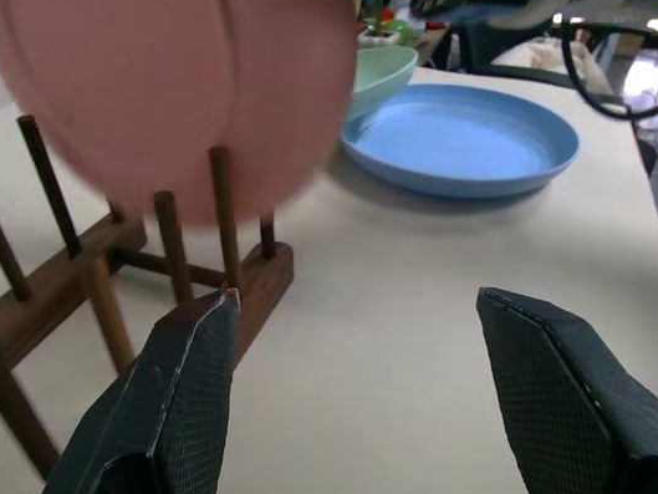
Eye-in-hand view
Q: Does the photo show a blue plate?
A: Yes.
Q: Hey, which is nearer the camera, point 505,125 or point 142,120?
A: Point 142,120.
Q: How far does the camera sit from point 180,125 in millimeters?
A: 203 mm.
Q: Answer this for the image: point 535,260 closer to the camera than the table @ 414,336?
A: No.
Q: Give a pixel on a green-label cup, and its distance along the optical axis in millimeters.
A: I don't see a green-label cup.
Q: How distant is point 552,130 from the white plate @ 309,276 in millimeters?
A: This image doesn't seem to have a white plate in it.
